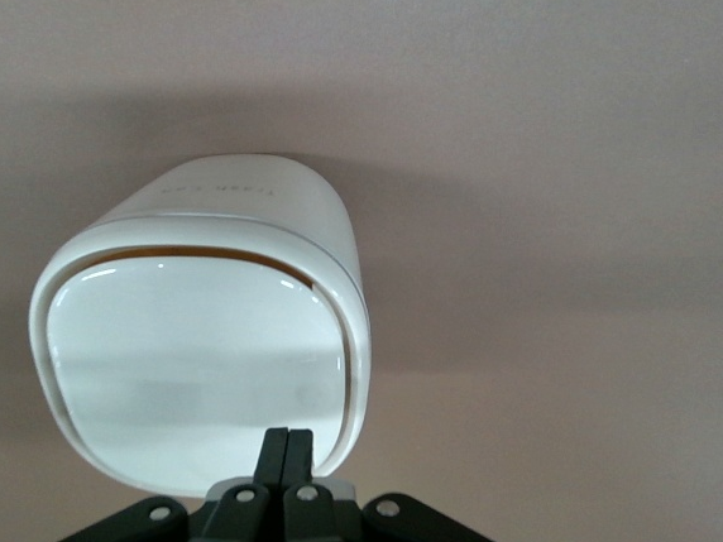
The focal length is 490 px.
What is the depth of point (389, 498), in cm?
10.7
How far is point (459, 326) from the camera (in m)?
0.335
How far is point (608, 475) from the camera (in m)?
0.398
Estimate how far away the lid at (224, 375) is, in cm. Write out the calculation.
Actual span ≈ 11.5 cm
Edges: (54, 375), (348, 375)
Span in pixels = 348 − 54 = 294 px
Depth = focal length × actual span ÷ span in pixels = 490 × 11.5 ÷ 294 = 19.2 cm
